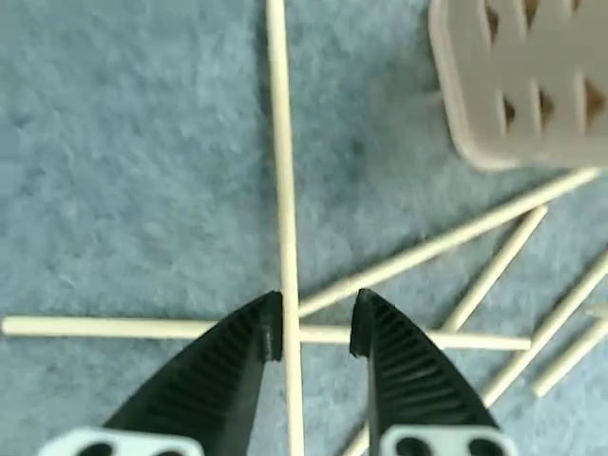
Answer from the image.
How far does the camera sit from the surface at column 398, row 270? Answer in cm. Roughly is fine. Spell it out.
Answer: Eighteen centimetres
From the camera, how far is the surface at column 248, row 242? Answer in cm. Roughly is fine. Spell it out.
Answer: Sixteen centimetres
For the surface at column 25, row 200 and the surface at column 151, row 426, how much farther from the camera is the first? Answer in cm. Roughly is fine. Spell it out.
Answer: Seven centimetres
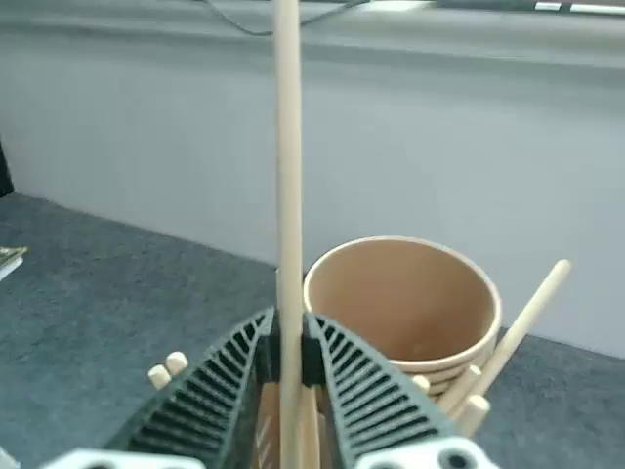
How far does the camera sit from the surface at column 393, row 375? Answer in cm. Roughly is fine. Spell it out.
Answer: Ten centimetres
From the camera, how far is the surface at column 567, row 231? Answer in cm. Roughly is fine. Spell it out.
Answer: Thirty-seven centimetres
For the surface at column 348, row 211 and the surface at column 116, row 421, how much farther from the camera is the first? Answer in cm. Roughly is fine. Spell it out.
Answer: Ten centimetres
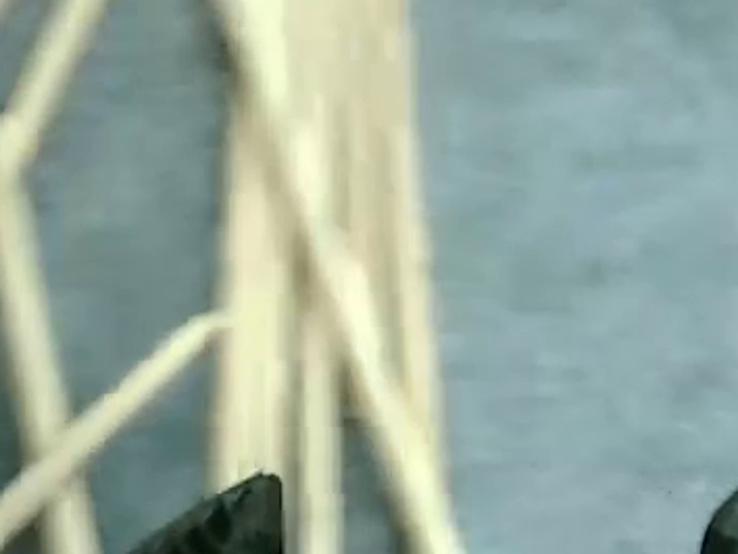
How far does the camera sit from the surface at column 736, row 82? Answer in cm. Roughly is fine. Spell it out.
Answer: Twenty-three centimetres
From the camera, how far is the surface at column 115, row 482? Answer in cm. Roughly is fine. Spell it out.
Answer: Sixteen centimetres
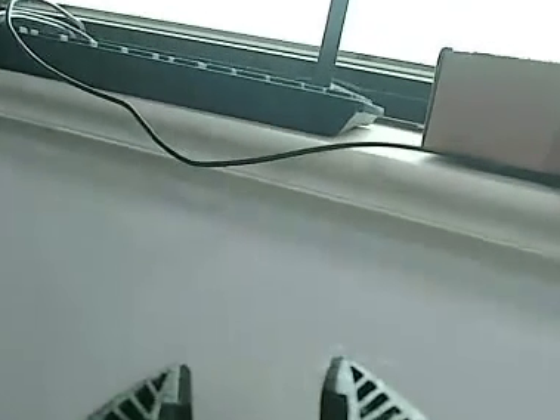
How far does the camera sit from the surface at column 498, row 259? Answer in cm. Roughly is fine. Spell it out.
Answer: Thirty-nine centimetres
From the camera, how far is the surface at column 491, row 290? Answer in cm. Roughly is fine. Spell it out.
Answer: Forty centimetres
